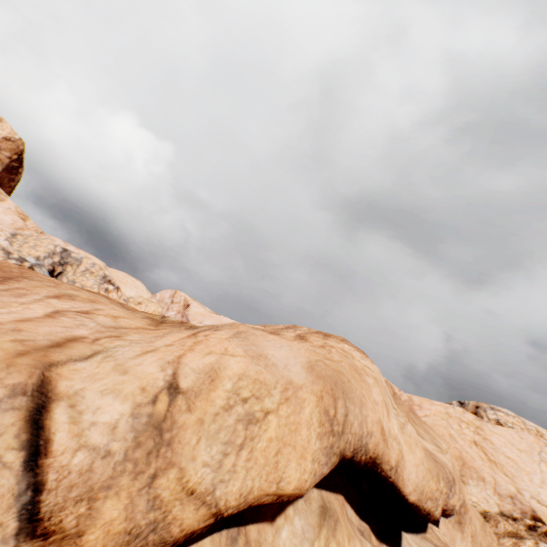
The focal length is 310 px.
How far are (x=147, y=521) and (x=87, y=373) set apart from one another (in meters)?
1.97

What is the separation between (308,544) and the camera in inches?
181

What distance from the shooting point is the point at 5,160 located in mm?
53518

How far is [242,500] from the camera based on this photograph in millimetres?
3743

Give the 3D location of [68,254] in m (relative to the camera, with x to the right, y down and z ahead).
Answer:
(-22.62, -1.92, 33.78)

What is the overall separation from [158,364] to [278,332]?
3.46 metres

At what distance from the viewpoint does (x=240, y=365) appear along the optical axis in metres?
5.03

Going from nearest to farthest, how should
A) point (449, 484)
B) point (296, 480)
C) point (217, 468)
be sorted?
point (217, 468) < point (296, 480) < point (449, 484)

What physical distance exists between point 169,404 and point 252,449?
1.25 m

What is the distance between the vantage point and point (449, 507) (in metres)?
7.45

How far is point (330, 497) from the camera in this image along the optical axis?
5.62 metres

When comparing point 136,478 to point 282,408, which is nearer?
point 136,478

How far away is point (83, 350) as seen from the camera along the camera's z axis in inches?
177

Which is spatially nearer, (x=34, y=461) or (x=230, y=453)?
(x=34, y=461)

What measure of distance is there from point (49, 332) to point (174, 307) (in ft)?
159

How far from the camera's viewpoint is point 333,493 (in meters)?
5.91

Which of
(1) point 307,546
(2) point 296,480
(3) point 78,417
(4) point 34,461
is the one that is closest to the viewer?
(4) point 34,461

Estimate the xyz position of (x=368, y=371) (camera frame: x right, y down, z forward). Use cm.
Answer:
(211, 221, 697)

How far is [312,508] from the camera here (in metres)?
5.13

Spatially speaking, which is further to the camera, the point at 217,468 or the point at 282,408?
the point at 282,408

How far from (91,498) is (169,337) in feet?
10.1

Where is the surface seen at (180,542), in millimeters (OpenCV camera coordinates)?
(-1045, 3041, 3343)

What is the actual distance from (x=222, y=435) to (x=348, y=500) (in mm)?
4074
